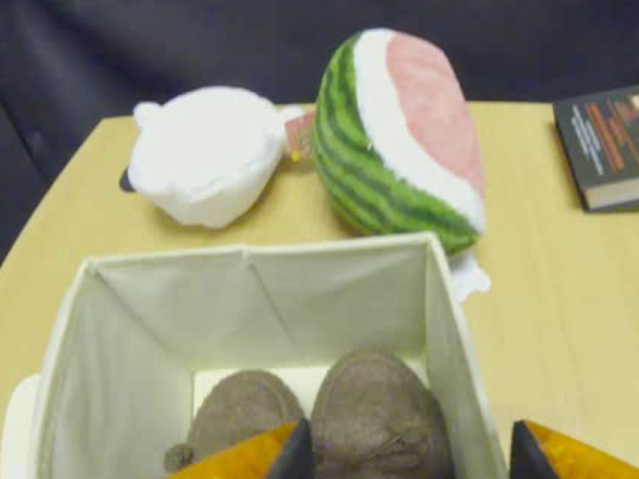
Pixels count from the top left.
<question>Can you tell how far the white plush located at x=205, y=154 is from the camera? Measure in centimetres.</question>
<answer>Along the camera's viewing axis, the white plush located at x=205, y=154 is 44.5 cm out.</answer>
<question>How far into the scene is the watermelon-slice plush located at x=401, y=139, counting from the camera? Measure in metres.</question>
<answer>Measured from the camera, the watermelon-slice plush located at x=401, y=139 is 0.370 m away.</answer>
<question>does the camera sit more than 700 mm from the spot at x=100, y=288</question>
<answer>No.</answer>
